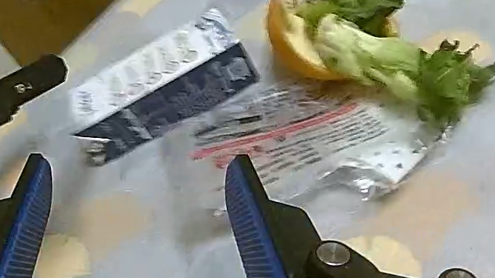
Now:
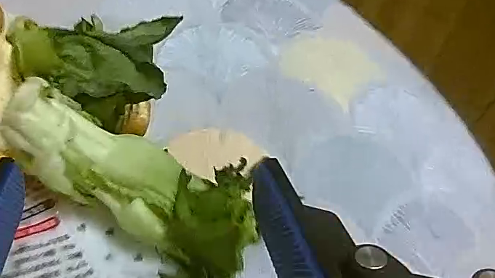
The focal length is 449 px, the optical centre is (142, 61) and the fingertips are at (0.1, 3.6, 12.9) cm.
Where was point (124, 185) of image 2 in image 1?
[390, 64]
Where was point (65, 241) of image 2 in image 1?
[360, 113]
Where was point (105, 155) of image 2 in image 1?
[376, 49]
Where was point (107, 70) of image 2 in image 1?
[368, 3]
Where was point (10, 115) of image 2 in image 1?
[321, 36]
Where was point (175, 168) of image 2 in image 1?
[416, 49]
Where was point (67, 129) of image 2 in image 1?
[353, 37]
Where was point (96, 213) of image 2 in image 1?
[374, 94]
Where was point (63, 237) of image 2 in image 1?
[359, 112]
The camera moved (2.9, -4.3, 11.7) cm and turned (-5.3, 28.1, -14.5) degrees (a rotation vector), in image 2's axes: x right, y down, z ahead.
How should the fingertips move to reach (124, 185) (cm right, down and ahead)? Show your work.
Match in image 1: (390, 64)
Lens distortion: large, but it mostly cancels out here
Corrected for the turn = (390, 64) rotated by (5.3, -28.1, 14.5) degrees = (148, 53)
Parallax in y = 53 - 185 = -132 px
Pixels from centre = 53 - 61 = -8 px
Depth = (focal length * move down - pixels from centre * move ahead) / parallax = (449 * (-4.3) - (-8) * 11.7) / (-132) = (-1930.7 - (-93.6)) / (-132) = -1837.1 / (-132) = 13.9 cm
Right of the camera ~ -0.6 cm
Down from the camera ~ 4.0 cm
Offset = (right, down, depth) - fingertips = (-0.6, 4.0, 13.9) - (0.1, 3.6, 12.9) = (-0.7, 0.4, 1.0) cm
Between the fingers? maybe
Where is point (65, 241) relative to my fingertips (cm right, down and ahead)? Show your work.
Match in image 1: (360, 113)
Lens distortion: large, but it mostly cancels out here
Corrected for the turn = (360, 113) rotated by (5.3, -28.1, 14.5) degrees = (113, 89)
Parallax in y = 89 - 241 = -152 px
Pixels from centre = 89 - 61 = 28 px
Depth = (focal length * move down - pixels from centre * move ahead) / parallax = (449 * (-4.3) - 28 * 11.7) / (-152) = (-1930.7 - 327.6) / (-152) = -2258.3 / (-152) = 14.9 cm
Right of the camera ~ -2.7 cm
Down from the camera ~ 6.4 cm
Offset = (right, down, depth) - fingertips = (-2.7, 6.4, 14.9) - (0.1, 3.6, 12.9) = (-2.8, 2.8, 2.0) cm
Between the fingers? no
